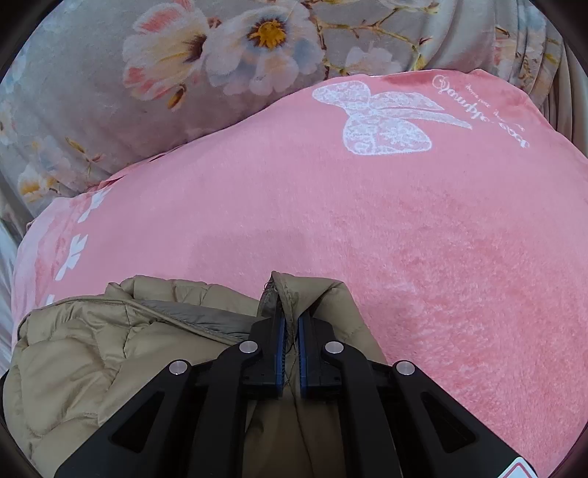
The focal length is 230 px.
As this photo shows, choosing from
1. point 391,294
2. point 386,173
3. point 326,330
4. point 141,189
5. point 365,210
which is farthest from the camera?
point 141,189

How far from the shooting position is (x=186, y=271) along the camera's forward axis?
18.2 cm

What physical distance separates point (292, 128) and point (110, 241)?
31.7cm

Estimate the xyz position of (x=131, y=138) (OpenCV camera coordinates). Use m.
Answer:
(-0.347, -0.227, 0.351)

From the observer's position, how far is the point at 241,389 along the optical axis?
60mm

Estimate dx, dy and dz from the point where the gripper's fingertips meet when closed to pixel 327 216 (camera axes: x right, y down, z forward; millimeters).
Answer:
(24, -59, 42)

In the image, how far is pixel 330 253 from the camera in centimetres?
14.9

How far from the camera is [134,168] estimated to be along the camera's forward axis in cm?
40.9

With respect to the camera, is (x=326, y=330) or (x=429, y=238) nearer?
(x=326, y=330)

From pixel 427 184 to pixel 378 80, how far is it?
33.7 centimetres

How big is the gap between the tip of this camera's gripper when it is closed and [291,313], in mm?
27

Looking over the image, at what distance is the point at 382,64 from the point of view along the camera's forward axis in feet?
1.109

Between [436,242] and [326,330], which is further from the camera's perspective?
[436,242]

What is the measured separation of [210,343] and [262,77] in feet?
1.400

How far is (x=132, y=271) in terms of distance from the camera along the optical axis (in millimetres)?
206

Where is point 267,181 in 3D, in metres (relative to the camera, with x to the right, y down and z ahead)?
(-0.027, -0.064, 0.219)

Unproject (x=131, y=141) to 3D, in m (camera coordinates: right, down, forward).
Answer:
(-0.350, -0.223, 0.356)

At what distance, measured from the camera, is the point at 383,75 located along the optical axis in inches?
14.11

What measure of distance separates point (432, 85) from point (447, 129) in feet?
0.783

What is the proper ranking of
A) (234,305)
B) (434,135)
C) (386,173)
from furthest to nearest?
(434,135) → (386,173) → (234,305)

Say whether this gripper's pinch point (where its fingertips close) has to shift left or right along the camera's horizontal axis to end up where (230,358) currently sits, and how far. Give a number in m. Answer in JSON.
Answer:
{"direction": "left", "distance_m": 0.024}

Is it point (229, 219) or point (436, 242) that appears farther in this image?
point (229, 219)

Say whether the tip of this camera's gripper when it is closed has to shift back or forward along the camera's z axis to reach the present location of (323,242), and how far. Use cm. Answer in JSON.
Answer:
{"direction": "forward", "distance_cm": 2.8}

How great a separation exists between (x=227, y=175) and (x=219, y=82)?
22.6 centimetres

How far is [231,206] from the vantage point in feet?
0.701

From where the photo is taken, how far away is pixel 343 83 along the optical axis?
355mm

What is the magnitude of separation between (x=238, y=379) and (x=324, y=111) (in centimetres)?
35.4
